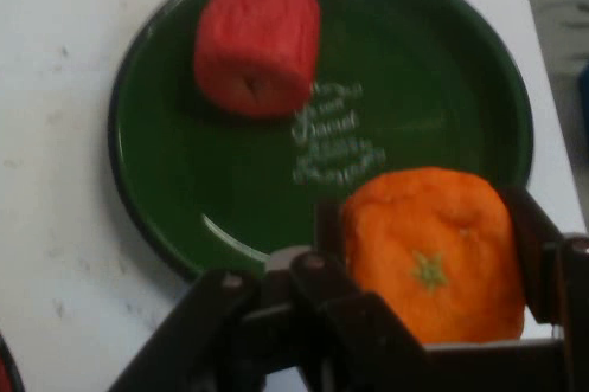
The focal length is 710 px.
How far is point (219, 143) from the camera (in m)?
0.399
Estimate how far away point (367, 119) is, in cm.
41.1
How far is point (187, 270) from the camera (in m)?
0.337
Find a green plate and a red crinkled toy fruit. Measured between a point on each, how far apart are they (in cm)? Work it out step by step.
Green plate: at (420, 85), depth ≈ 42.0 cm
Red crinkled toy fruit: at (258, 31), depth ≈ 36.2 cm
Gap across the image ≈ 9.6 cm
Depth gap = 42.0 − 36.2 = 5.8 cm
Distance = √(gap across the image² + depth gap²) = √(9.6² + 5.8²) = 11.2 cm
